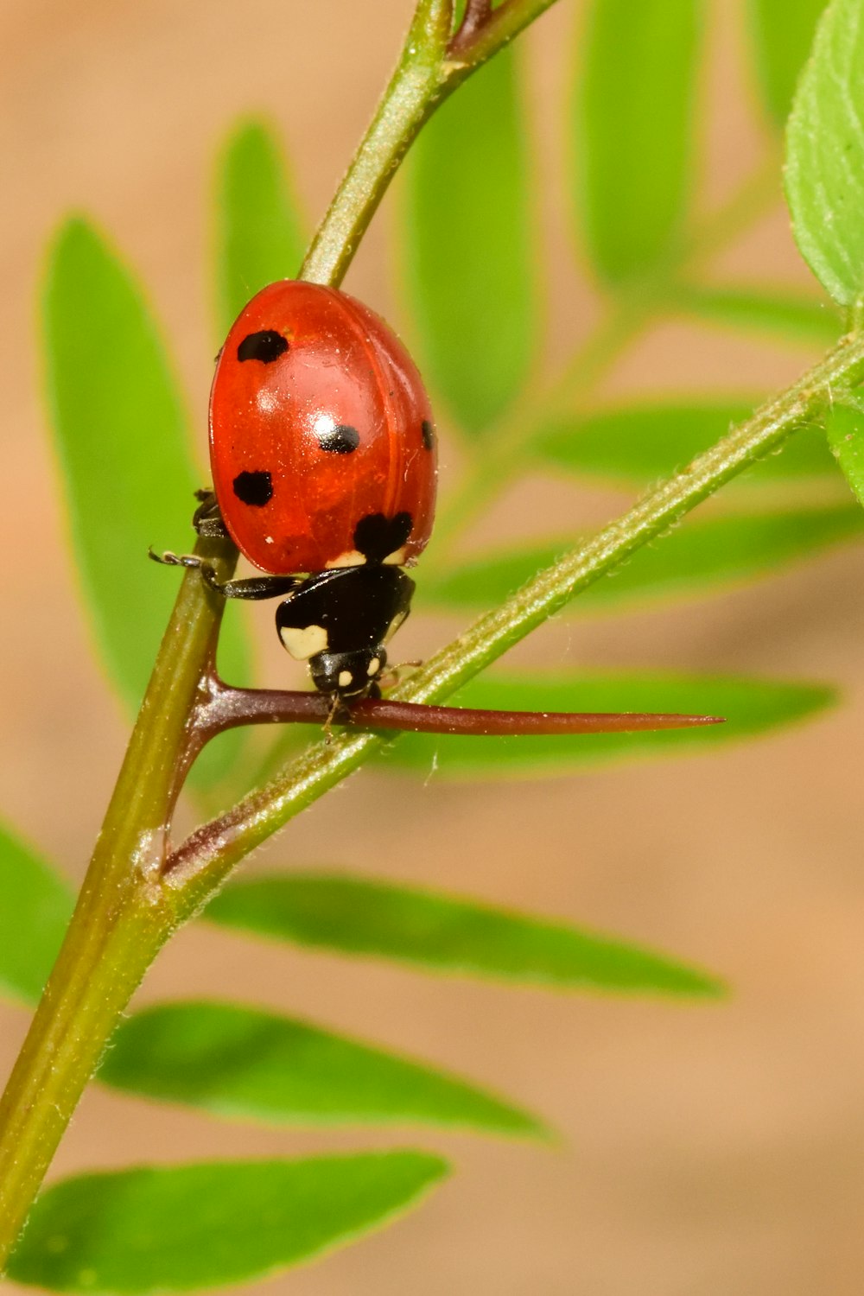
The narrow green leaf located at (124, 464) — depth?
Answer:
That's 4.9 cm.
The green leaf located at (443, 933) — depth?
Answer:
That's 4.8 cm.
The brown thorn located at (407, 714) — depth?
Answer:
That's 3.5 cm.
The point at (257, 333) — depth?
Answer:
That's 4.3 cm.
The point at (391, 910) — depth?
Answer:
That's 4.8 cm.
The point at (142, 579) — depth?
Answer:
That's 5.0 cm.
